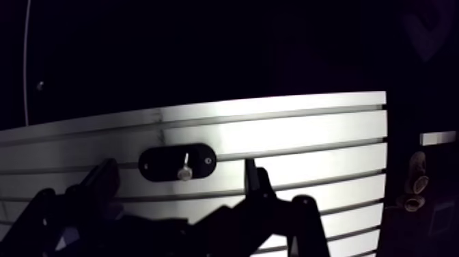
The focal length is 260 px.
Going straight from the bolt located at (x=185, y=169) to the oval holder located at (x=161, y=164) covers 52 millimetres.
In real life, the oval holder located at (x=161, y=164) is about 106 millimetres long.
The distance from the camera to the bolt located at (x=185, y=169) is 293 millimetres.
In this image, the depth of the oval holder located at (x=161, y=164) is roughly 329 millimetres.
